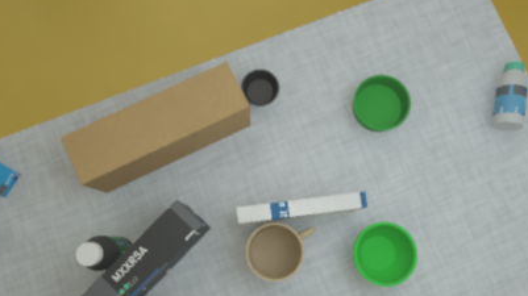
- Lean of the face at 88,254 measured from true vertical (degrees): 89
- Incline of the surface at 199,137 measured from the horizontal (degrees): 89
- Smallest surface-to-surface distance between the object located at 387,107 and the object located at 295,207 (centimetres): 11.2
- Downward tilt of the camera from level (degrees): 77
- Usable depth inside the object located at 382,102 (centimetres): 2.5
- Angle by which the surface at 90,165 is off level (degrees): 0
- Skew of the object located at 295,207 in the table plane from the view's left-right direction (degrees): 7
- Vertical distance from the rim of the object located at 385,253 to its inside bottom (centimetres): 3.9
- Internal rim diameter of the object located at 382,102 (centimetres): 8.6
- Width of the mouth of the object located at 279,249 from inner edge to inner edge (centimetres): 7.7
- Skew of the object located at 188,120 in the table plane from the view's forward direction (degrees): 60
